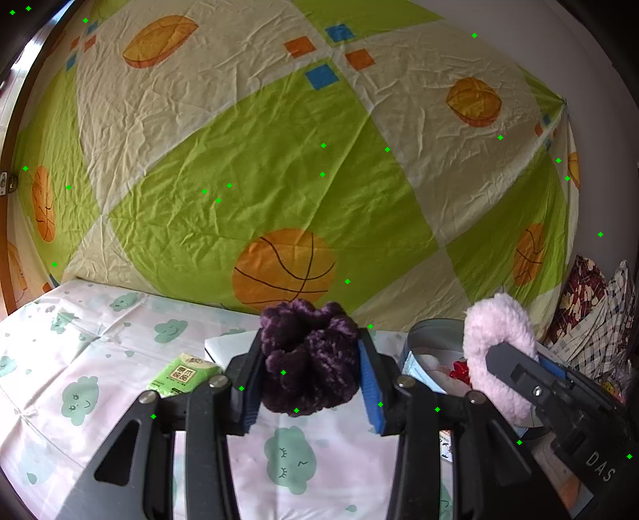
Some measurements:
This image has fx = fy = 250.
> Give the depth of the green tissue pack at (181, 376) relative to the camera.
about 7.6 in
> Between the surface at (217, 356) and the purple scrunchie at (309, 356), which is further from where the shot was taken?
the surface at (217, 356)
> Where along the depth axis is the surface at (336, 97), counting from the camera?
about 10.8 in
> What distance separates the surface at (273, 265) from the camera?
about 13.5 in
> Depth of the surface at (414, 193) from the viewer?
about 12.9 in
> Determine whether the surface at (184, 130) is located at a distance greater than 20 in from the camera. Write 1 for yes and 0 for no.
0
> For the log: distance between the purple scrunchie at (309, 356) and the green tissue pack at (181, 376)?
about 6.5 in
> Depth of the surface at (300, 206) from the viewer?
about 12.5 in
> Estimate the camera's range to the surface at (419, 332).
about 13.6 in
